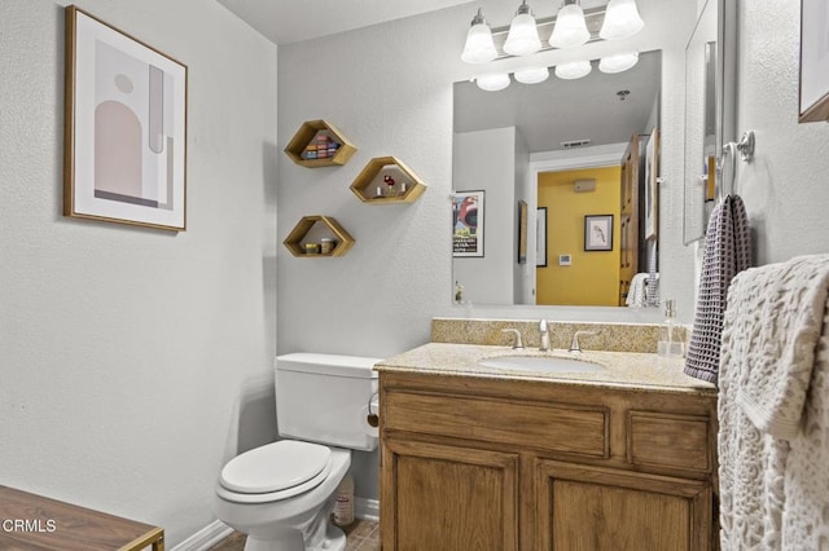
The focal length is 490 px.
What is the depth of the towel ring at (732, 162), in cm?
126.6
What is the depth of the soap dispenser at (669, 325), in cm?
171.4
